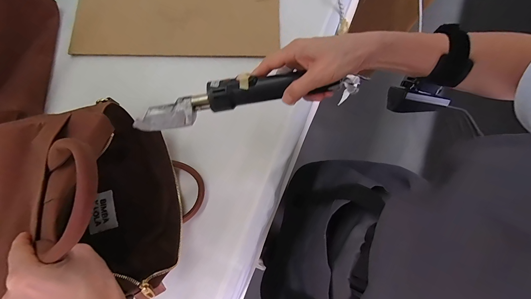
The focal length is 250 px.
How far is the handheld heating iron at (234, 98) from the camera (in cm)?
31.1
